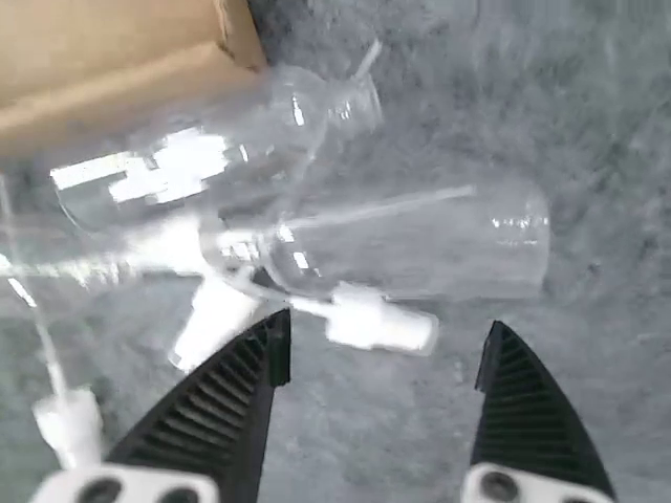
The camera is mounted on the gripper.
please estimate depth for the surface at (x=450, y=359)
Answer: 20.3 cm.
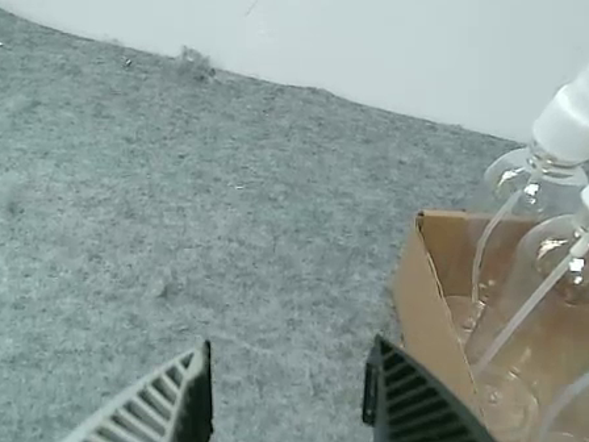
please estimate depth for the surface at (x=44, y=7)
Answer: 50.2 cm.
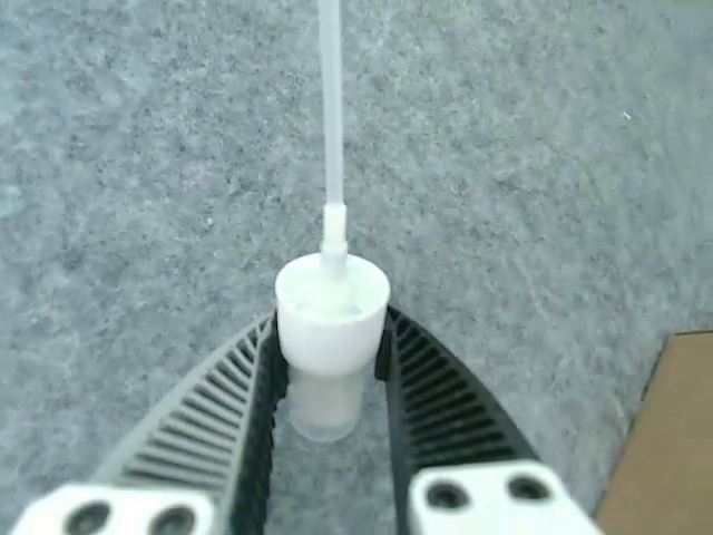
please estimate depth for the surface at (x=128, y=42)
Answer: 17.3 cm.
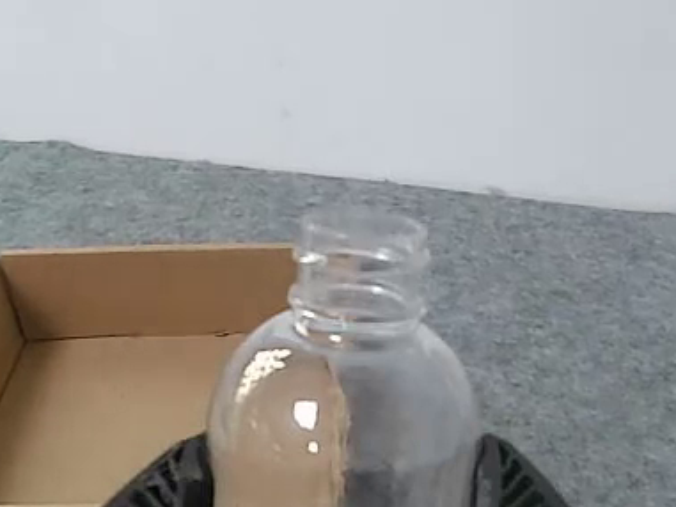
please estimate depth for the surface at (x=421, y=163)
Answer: 57.9 cm.
